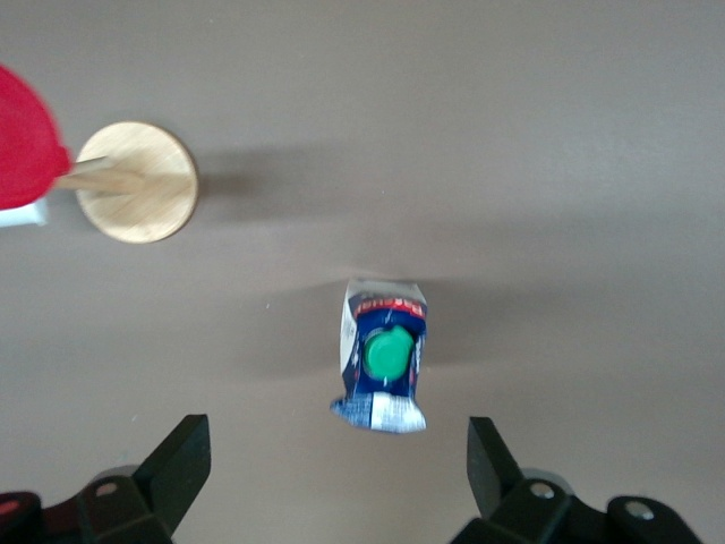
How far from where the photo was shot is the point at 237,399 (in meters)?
0.508

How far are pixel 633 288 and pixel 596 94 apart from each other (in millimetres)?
216

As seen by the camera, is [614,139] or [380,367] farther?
[614,139]

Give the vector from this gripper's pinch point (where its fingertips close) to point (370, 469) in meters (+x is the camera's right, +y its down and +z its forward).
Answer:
(0.016, 0.169, 0.359)

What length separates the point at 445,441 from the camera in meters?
0.519

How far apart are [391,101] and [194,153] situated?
0.215 m

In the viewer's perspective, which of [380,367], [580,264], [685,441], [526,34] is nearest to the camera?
[380,367]

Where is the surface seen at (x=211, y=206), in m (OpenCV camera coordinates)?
(-0.167, -0.076, 0.473)

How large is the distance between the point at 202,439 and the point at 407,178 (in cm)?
37.5

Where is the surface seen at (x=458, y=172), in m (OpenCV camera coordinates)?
(0.099, -0.111, 0.470)

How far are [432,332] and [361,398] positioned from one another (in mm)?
211

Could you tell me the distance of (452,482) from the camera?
1.731 feet

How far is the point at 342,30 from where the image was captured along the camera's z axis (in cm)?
44.6

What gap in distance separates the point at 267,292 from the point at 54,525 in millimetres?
392

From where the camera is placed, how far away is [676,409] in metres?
0.516

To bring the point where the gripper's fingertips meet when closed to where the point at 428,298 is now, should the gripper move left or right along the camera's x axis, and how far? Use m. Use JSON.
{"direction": "right", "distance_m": 0.080}

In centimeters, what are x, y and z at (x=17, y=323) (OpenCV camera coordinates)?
(-39.2, 5.3, 49.0)

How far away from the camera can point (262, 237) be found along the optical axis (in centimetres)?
47.9

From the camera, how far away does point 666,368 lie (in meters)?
0.508

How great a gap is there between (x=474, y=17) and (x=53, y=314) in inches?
21.90

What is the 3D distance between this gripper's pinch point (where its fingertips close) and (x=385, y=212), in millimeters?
340

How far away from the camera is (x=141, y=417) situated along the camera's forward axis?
0.509 metres

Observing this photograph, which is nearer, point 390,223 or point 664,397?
point 390,223

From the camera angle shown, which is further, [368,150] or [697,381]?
[697,381]

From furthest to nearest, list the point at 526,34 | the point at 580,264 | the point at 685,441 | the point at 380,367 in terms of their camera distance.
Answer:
the point at 685,441 > the point at 580,264 > the point at 526,34 > the point at 380,367

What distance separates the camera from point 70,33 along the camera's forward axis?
44.3 cm

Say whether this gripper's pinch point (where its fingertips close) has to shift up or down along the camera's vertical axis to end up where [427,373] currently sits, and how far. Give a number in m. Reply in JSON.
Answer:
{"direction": "down", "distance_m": 0.049}
